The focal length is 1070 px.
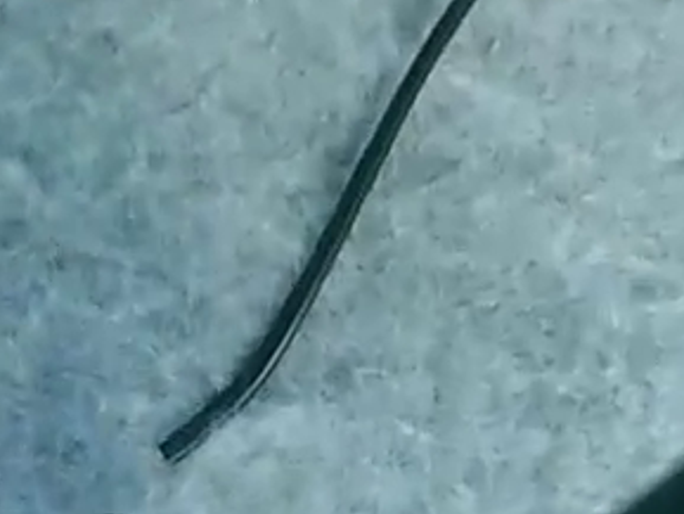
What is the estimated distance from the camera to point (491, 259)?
212 millimetres

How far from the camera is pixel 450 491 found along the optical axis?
202mm

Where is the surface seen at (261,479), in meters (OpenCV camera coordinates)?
(-0.015, 0.042, 0.202)

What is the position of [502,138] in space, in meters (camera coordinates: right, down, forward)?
(0.031, -0.023, 0.218)

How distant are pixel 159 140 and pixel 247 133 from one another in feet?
0.06

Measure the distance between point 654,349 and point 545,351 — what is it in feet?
0.06

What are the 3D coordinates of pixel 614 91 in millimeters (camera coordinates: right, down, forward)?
(52, -31, 220)

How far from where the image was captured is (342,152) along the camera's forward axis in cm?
21.7

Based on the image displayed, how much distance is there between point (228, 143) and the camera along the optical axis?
218 millimetres

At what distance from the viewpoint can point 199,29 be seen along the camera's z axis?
0.735 feet

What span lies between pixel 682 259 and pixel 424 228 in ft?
0.16

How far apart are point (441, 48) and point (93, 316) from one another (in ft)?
0.28

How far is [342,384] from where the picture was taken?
0.21 meters

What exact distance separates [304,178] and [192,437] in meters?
0.06

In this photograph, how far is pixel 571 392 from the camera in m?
0.21

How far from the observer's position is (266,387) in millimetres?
207

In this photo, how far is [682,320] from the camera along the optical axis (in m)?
0.21

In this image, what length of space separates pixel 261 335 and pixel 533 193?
59 mm
